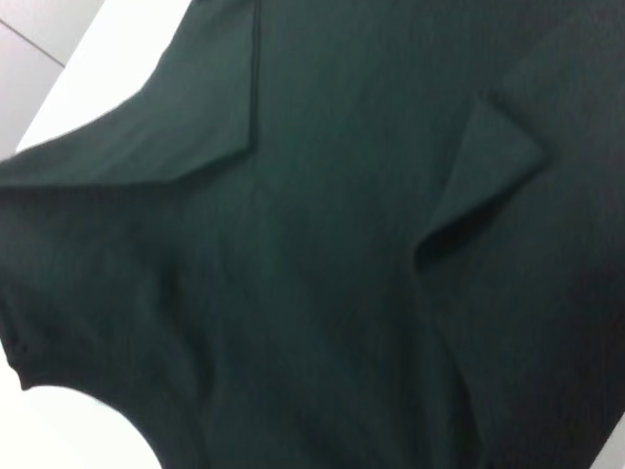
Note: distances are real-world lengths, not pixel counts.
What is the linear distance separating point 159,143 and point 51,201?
0.488 feet

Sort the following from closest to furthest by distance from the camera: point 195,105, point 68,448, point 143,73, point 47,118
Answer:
point 68,448, point 195,105, point 143,73, point 47,118

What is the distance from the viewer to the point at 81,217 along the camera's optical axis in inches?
22.04

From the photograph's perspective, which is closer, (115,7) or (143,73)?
(143,73)

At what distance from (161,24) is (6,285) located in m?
0.279

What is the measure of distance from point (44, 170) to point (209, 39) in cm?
22.9

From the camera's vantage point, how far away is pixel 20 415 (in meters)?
0.472

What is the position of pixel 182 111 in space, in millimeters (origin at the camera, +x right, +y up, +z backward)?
(-104, 98, -536)

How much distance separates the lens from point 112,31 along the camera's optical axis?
739 millimetres

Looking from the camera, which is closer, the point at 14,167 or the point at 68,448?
the point at 68,448

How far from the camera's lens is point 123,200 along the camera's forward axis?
1.729 ft

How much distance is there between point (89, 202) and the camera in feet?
1.841

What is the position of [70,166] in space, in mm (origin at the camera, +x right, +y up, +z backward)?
(-227, 63, -633)

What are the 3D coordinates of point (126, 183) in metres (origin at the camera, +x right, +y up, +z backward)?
(-0.146, 0.040, -0.529)

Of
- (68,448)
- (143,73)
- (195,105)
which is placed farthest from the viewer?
(143,73)

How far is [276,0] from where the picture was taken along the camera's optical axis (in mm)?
517

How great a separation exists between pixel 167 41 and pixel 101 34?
0.602 feet

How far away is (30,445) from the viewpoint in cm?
44.3

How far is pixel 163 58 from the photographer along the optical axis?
23.80 inches

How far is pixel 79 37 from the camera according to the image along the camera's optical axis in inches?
37.55

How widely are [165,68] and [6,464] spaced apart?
0.342m

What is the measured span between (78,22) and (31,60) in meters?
0.084
